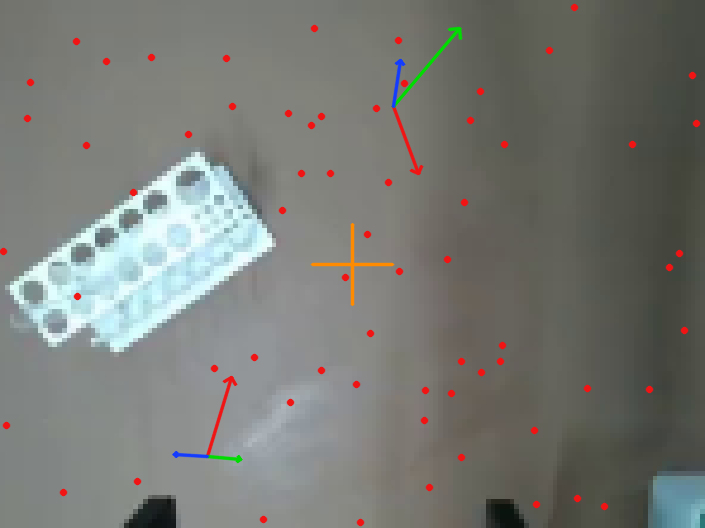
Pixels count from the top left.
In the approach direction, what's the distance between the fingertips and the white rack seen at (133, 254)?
Still 34.5 centimetres.
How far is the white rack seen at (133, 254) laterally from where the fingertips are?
Roughly 20.6 centimetres left for the white rack seen at (133, 254).
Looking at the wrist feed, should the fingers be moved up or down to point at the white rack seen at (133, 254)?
Up, in its own frame.
